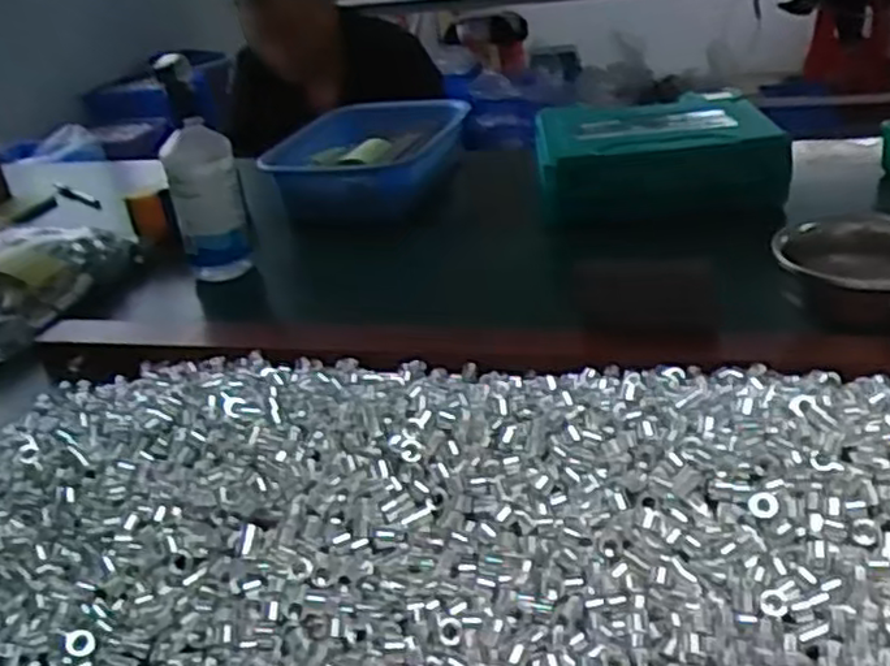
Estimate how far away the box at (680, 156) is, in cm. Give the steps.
Endpoints: (537, 168), (791, 146)
True size ≈ 28.2 cm
Size in the image = sqrt((791 - 537)^2 + (168 - 146)^2) = 255 px
Focal length ≈ 840 px
Distance from the camera = focal length * true size / size in the image = 840 * 28.2 / 255 = 92.9 cm
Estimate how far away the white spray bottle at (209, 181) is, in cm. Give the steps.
Endpoints: (167, 53), (231, 279)
True size ≈ 23.6 cm
Size in the image = sqrt((231 - 167)^2 + (279 - 53)^2) = 235 px
Distance from the camera = focal length * true size / size in the image = 840 * 23.6 / 235 = 84.4 cm
